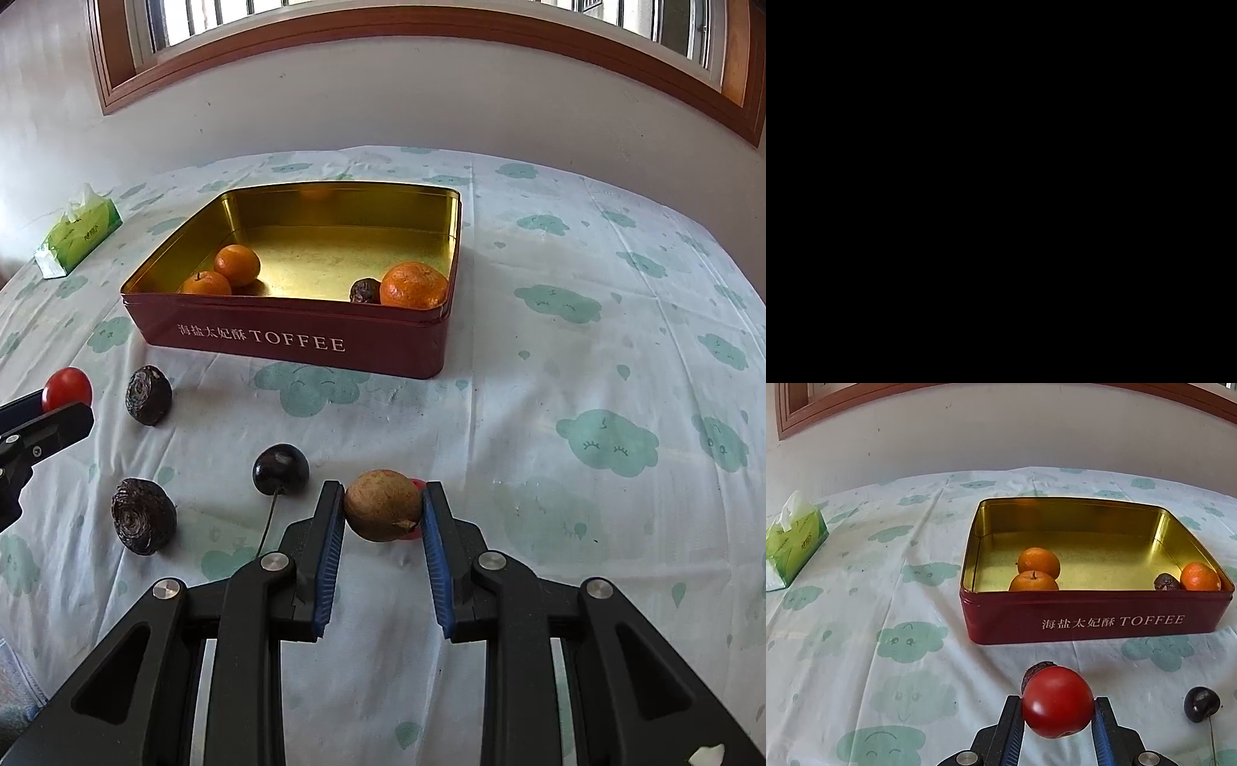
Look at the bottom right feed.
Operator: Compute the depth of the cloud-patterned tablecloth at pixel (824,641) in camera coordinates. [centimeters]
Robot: 23.6 cm.
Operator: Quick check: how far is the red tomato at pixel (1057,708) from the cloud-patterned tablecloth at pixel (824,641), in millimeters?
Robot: 241 mm.
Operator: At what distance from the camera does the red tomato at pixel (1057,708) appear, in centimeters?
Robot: 9.7 cm.
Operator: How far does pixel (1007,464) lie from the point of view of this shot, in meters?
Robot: 0.705 m.
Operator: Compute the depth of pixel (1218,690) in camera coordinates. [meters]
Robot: 0.163 m.
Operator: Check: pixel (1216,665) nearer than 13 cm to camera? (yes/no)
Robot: No.
